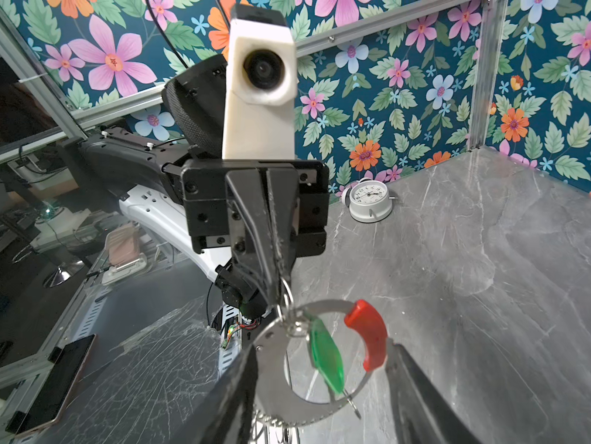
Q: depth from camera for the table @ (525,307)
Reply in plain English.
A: 37.6 centimetres or so.
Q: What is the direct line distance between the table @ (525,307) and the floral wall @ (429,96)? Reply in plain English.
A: It comes to 57.0 centimetres.
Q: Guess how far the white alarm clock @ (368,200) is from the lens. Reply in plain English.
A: It's about 62.6 centimetres away.
